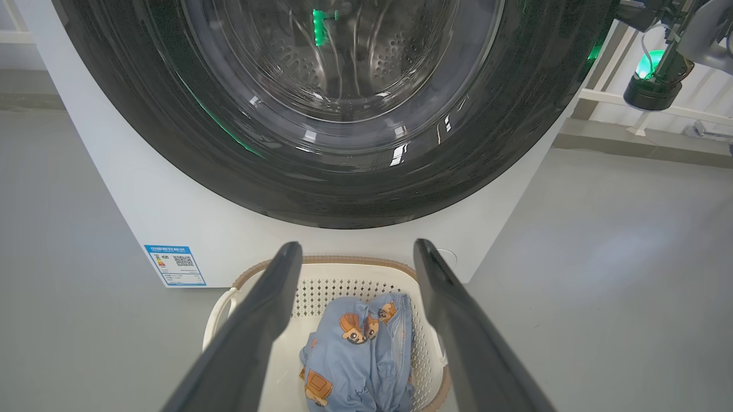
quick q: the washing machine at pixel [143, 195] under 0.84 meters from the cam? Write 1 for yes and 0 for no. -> 1
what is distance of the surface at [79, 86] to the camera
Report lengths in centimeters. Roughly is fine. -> 26 centimeters
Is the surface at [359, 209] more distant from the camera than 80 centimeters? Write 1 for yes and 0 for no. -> 0
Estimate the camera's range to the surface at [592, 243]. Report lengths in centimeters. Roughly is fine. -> 73 centimeters
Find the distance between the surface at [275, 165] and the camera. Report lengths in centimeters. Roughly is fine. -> 32 centimeters
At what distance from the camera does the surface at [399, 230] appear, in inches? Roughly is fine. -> 17 inches
